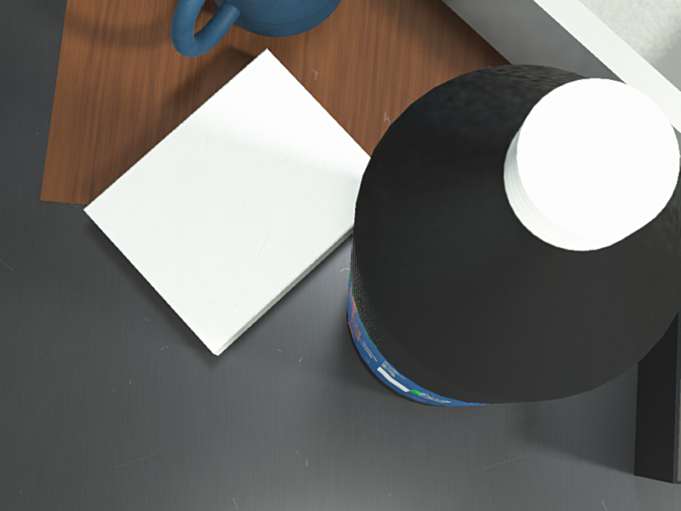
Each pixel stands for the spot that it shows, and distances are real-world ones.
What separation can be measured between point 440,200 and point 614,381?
0.291 m

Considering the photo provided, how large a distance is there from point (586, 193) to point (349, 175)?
301 mm

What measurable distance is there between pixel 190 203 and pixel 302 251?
56 mm

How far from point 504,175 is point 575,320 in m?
0.045

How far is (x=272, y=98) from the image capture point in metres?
0.499

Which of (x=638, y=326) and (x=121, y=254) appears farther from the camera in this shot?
(x=121, y=254)

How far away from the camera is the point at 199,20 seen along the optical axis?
526 mm

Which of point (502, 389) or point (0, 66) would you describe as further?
point (0, 66)

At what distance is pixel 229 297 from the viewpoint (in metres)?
0.486

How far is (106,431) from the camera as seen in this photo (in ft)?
1.633

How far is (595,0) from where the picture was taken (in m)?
0.525

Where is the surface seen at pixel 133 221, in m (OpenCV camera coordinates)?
(-0.095, -0.016, 0.491)

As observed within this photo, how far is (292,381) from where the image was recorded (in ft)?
1.645

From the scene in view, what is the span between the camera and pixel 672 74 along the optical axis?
0.519m

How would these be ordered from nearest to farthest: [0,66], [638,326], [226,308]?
1. [638,326]
2. [226,308]
3. [0,66]

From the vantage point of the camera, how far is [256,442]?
497 millimetres

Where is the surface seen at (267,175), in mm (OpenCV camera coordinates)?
(-34, -37, 494)

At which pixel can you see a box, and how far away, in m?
(237, 202), 0.492 m
